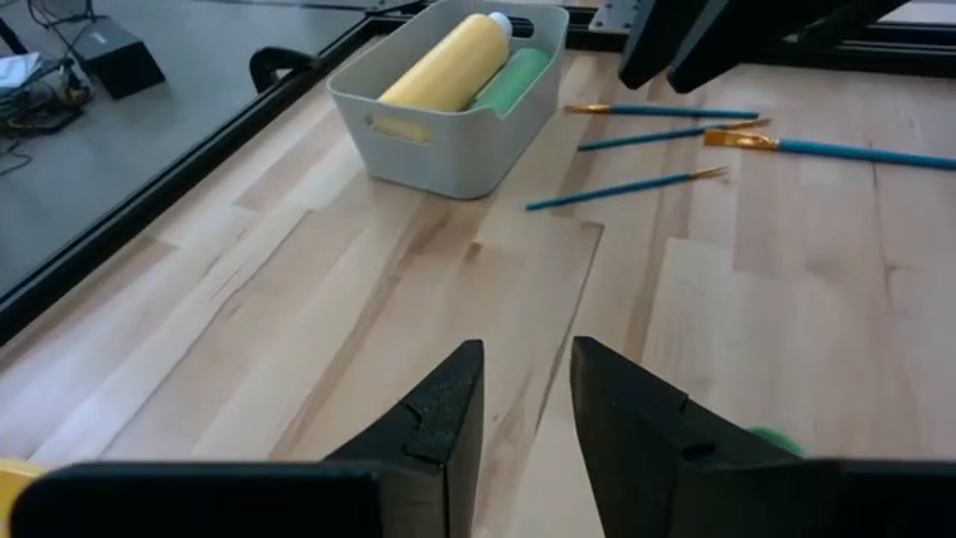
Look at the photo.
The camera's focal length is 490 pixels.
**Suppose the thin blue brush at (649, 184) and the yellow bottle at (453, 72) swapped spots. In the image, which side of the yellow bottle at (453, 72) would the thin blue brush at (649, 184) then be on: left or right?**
left

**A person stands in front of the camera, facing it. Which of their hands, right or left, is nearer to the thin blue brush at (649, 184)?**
left

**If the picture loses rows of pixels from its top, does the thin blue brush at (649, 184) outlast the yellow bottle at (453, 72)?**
yes

